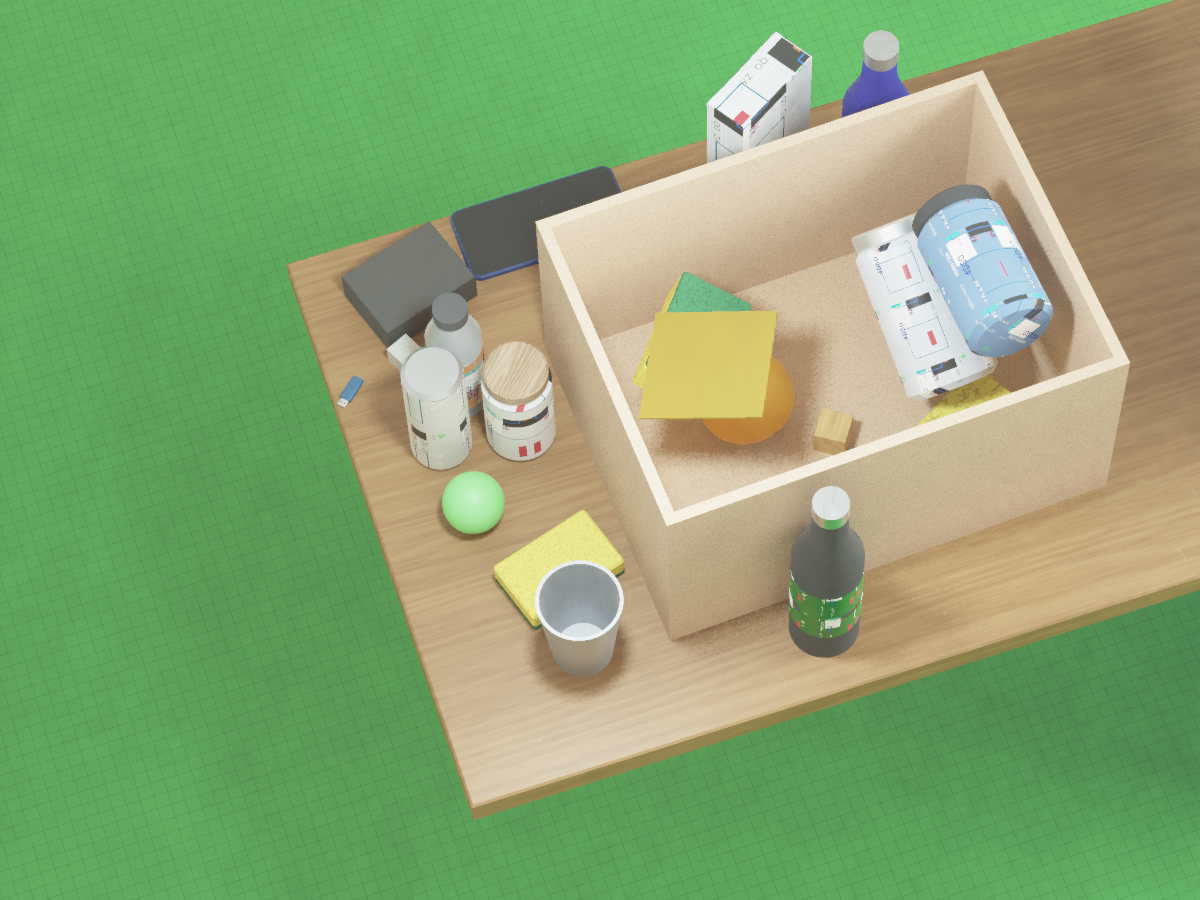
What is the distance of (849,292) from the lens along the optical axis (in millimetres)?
3474

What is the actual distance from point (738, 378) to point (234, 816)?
1.15 m

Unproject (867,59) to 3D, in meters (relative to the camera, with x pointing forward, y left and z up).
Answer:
(3.322, -0.225, 0.328)

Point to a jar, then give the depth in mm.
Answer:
(981, 271), 3225 mm

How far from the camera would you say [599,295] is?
339.0 cm

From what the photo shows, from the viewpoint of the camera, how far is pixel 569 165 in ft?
14.93

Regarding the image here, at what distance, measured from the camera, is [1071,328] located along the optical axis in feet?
10.78

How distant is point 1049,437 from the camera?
325.6cm

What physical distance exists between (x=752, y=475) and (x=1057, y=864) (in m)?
0.92

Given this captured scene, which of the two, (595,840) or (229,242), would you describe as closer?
(595,840)

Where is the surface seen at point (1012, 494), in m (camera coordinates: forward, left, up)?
(3.328, -0.347, -0.037)

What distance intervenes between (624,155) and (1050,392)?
144.3 centimetres

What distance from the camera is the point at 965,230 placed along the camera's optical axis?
10.647ft

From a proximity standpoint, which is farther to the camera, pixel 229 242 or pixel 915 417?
pixel 229 242

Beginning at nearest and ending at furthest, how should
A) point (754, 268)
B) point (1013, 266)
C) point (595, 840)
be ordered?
point (1013, 266), point (754, 268), point (595, 840)

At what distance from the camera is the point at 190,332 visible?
446.3 centimetres

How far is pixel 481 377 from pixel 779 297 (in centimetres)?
30.0

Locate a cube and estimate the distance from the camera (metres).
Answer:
[832, 432], 3.380 metres

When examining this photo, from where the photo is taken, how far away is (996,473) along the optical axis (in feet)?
10.76
